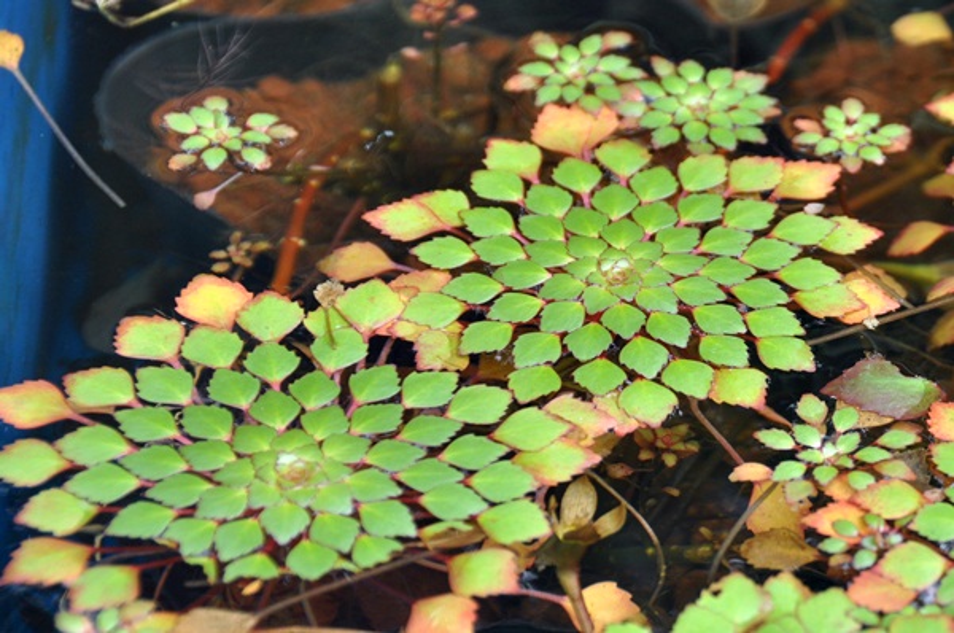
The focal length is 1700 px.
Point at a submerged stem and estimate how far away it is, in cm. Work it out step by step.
Pixel: (65, 140)
Opposite edges: (10, 69), (120, 207)
Apparent size = √((120 − 10)² + (207 − 69)²) = 176 px
Real size ≈ 4.7 cm
Depth = focal length × real size ÷ apparent size = 1700 × 4.7 ÷ 176 = 45.4 cm
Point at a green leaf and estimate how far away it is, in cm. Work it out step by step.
Pixel: (883, 390)
Opposite edges: (832, 380), (937, 399)
Apparent size = √((937 − 832)² + (399 − 380)²) = 107 px
Real size ≈ 2.5 cm
Depth = focal length × real size ÷ apparent size = 1700 × 2.5 ÷ 107 = 39.7 cm
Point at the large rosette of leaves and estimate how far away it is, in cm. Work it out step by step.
Pixel: (628, 267)
Opposite edges: (366, 215), (857, 301)
Apparent size = √((857 − 366)² + (301 − 215)²) = 498 px
Real size ≈ 12.2 cm
Depth = focal length × real size ÷ apparent size = 1700 × 12.2 ÷ 498 = 41.6 cm
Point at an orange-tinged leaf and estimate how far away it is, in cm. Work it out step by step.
Pixel: (573, 129)
Opposite edges: (531, 132), (617, 126)
Apparent size = √((617 − 531)² + (132 − 126)²) = 86 px
Real size ≈ 2.3 cm
Depth = focal length × real size ÷ apparent size = 1700 × 2.3 ÷ 86 = 45.5 cm
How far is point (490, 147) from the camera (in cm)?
44.9
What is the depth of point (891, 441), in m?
0.383
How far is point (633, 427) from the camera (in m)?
0.383
